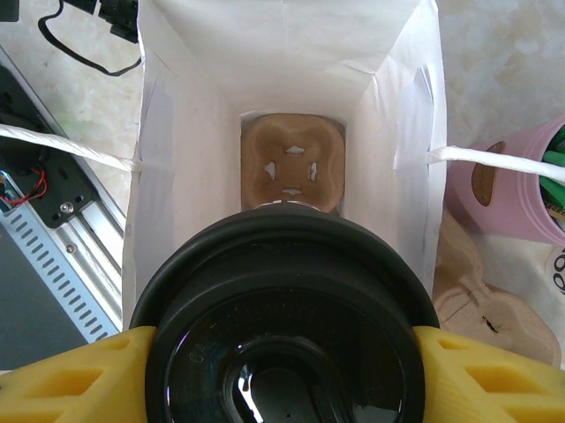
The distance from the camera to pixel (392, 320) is seven centimetres.
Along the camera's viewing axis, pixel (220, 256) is nine centimetres out.
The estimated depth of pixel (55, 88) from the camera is forty-one centimetres.
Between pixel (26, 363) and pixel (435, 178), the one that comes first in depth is pixel (435, 178).
